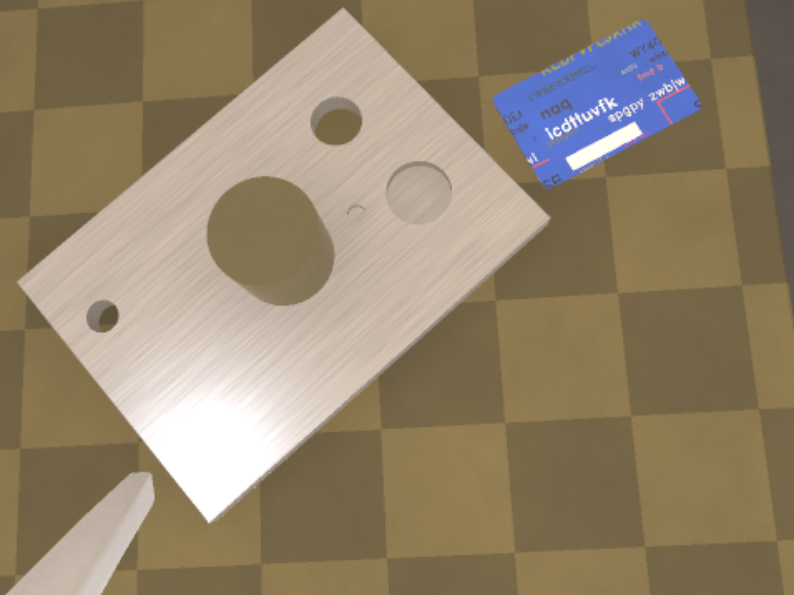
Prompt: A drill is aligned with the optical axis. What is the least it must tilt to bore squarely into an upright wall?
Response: 79°

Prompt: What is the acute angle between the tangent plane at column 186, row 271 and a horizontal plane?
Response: 0°

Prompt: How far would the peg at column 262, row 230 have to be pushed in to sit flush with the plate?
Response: 4.4 centimeters

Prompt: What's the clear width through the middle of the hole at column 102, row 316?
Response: 1.5 centimeters

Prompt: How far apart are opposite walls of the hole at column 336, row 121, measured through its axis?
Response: 2.5 centimeters

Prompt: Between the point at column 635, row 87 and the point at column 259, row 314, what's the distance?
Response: 20.9 centimeters

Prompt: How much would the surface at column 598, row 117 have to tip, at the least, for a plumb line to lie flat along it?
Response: 90°

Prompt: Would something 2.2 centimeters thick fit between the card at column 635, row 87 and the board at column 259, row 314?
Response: no

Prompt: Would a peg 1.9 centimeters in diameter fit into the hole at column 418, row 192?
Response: yes

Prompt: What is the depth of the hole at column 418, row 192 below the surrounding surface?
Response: 0.7 centimeters

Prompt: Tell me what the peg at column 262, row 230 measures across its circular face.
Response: 4.6 centimeters

